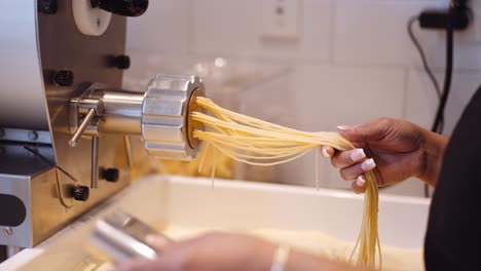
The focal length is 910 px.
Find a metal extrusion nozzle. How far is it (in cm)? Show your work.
Location: (171, 116)
Opposite edges: (169, 158), (174, 75)
Size in pixels = √((174 − 169)² + (158 − 75)²) = 83 px
Physical size ≈ 10.1 cm
Depth = focal length × physical size ÷ size in pixels = 910 × 10.1 ÷ 83 = 110.7 cm
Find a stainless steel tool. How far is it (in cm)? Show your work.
Location: (123, 237)
Opposite edges: (94, 230), (160, 252)
Size in pixels = √((160 − 94)² + (252 − 230)²) = 70 px
Physical size ≈ 7.1 cm
Depth = focal length × physical size ÷ size in pixels = 910 × 7.1 ÷ 70 = 92.3 cm
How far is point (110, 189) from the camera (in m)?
1.29
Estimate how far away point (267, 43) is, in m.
1.53
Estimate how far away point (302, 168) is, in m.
1.51
